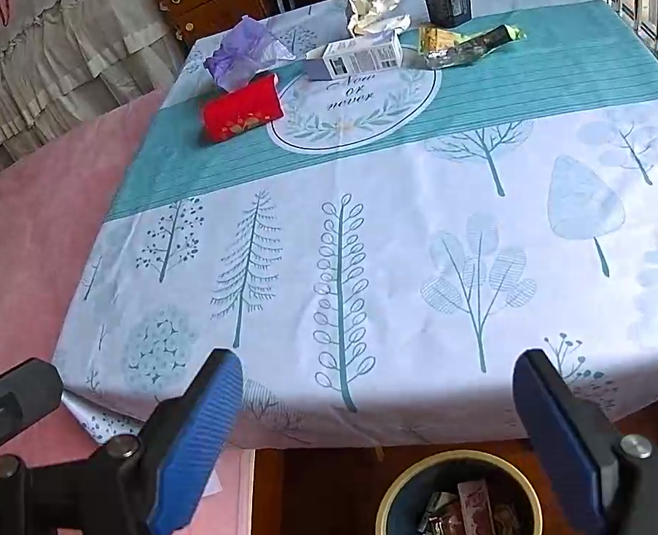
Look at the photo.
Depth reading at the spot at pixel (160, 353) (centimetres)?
35.7 cm
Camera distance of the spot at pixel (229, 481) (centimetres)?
59.1 cm
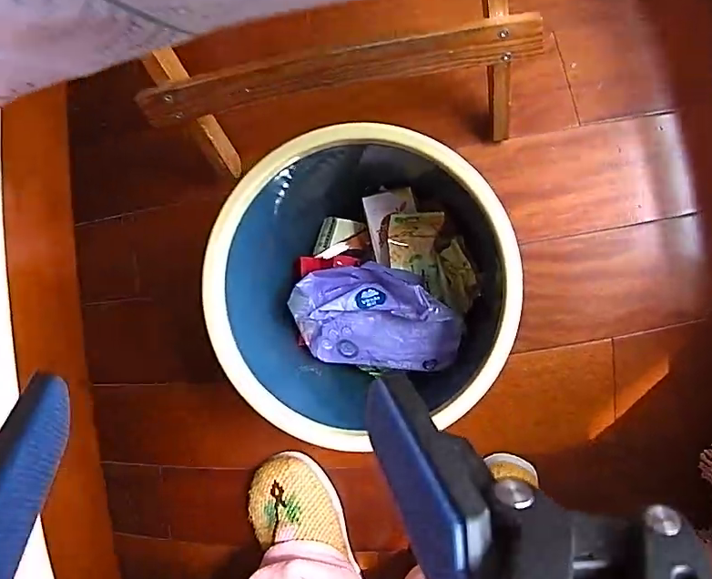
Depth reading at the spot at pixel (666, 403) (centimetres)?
59.0 cm
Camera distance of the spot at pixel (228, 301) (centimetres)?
43.4 cm
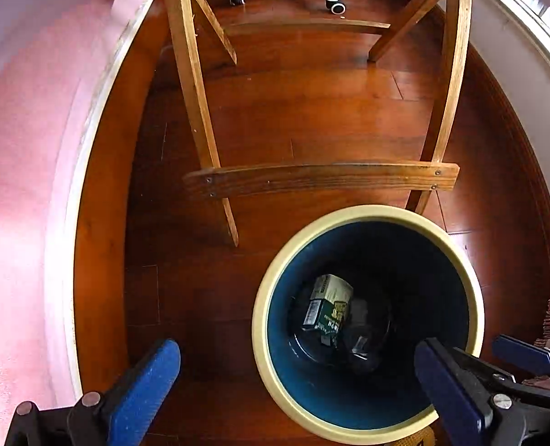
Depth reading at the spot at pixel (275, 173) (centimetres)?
38.6 cm
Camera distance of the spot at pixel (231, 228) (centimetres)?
48.2 cm
